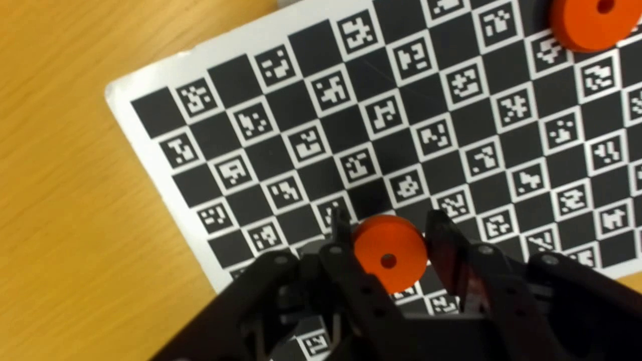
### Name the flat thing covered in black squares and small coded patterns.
It is a checkered calibration board with printed markers.

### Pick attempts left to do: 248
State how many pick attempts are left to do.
There are 248 pick attempts left to do.

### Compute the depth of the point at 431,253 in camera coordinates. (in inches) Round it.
6

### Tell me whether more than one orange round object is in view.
Yes, there are two.

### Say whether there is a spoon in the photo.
No, there isn't one.

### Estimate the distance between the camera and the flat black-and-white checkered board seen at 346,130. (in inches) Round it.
7

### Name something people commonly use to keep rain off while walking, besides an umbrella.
A raincoat

